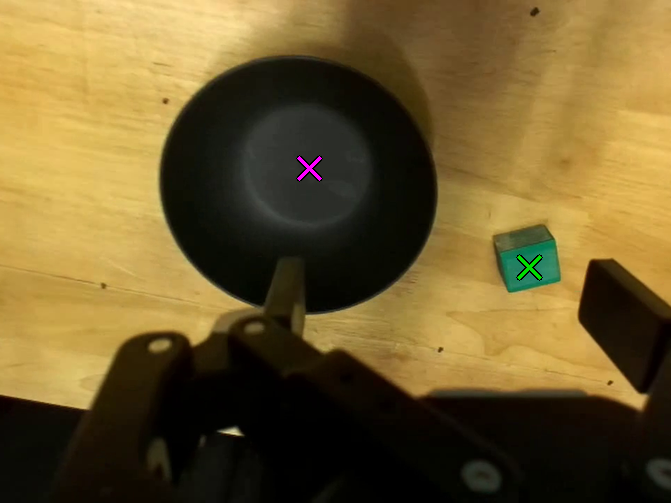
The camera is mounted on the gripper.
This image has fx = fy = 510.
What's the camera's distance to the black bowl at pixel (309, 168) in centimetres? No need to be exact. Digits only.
38
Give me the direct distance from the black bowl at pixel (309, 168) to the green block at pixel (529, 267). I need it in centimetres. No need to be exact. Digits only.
18
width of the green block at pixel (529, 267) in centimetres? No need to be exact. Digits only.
5
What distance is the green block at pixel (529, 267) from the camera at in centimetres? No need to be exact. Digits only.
40
